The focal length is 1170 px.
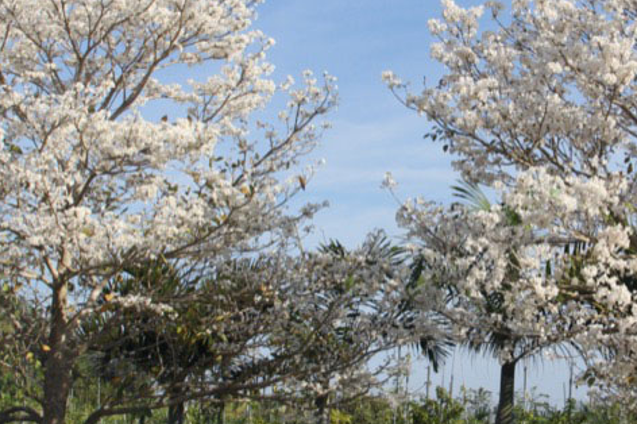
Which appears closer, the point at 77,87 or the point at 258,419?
the point at 77,87

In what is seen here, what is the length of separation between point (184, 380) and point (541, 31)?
489 centimetres

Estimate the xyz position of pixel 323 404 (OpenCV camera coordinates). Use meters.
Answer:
(0.05, 1.90, 11.61)

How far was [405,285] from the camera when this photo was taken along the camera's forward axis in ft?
36.7

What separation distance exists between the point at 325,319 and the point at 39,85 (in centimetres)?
356

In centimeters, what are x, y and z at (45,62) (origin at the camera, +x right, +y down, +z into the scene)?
(-260, -144, 1160)

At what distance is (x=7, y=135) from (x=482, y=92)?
4.28 m

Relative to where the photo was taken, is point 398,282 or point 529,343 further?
point 529,343

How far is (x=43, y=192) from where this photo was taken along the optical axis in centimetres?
1002

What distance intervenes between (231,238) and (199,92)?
1582 millimetres

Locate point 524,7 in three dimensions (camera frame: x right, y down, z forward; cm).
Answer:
(179, -178, 1003)

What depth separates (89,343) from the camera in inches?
443

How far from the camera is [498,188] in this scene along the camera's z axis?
9.41 m

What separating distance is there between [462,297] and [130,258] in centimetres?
296

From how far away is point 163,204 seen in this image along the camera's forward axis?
1017cm

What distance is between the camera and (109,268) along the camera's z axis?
10.7 m

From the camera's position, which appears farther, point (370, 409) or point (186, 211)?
point (370, 409)

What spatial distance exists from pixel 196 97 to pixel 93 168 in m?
1.40

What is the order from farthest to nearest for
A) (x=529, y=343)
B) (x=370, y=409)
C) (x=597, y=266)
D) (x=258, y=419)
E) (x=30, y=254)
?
(x=258, y=419), (x=370, y=409), (x=529, y=343), (x=30, y=254), (x=597, y=266)

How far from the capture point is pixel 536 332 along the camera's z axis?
30.1 feet

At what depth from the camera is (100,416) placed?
36.7 ft

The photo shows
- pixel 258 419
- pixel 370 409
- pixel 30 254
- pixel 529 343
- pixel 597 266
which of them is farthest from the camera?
pixel 258 419

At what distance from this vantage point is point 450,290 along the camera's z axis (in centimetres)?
1220
